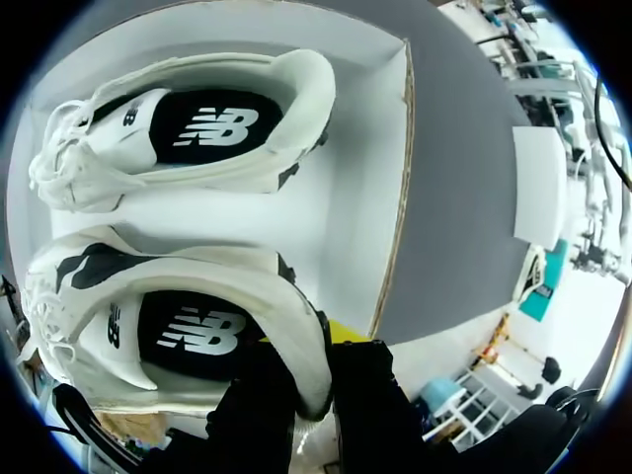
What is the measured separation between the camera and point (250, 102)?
11.7 cm

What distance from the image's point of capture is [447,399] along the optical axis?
1.759 m

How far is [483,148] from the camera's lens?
262 mm

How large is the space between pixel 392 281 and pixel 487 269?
0.312m

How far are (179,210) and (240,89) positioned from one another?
10.9 cm

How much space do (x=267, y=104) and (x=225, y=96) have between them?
0.032 m

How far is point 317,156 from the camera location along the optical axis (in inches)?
6.84

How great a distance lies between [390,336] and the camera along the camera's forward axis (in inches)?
11.40

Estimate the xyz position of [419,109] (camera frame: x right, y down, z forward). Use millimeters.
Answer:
(132, -172, 204)

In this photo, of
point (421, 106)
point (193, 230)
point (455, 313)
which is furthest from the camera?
point (455, 313)

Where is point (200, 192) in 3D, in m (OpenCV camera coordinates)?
(-0.097, -0.042, 0.152)

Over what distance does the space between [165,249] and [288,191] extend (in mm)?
125

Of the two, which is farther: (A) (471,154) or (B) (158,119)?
(A) (471,154)

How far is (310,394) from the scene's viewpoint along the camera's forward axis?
0.070 metres

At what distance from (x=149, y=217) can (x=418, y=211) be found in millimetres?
295

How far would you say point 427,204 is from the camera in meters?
0.244

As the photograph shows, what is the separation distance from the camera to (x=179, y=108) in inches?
3.98

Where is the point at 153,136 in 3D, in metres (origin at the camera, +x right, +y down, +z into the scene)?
(-0.115, -0.075, 0.099)

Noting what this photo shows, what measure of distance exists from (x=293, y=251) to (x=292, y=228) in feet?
0.069

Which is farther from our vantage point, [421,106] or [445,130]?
[445,130]

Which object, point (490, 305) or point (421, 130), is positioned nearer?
point (421, 130)

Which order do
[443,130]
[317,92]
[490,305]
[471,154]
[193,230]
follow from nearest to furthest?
1. [317,92]
2. [193,230]
3. [443,130]
4. [471,154]
5. [490,305]

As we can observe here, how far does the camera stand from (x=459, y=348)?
2.158m
